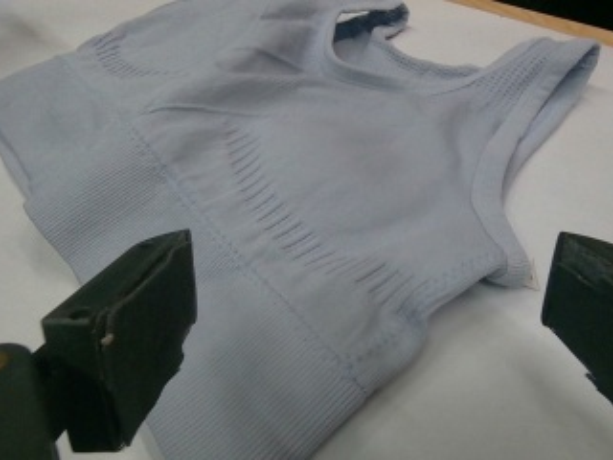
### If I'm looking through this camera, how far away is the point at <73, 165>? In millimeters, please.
197 millimeters

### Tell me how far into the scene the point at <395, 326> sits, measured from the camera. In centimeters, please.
14.0 centimeters

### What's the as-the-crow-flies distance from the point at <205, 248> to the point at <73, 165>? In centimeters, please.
8.1 centimeters

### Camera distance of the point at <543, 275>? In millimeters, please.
167 millimeters

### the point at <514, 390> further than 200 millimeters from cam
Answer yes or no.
no

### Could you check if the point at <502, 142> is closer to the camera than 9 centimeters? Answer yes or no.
no

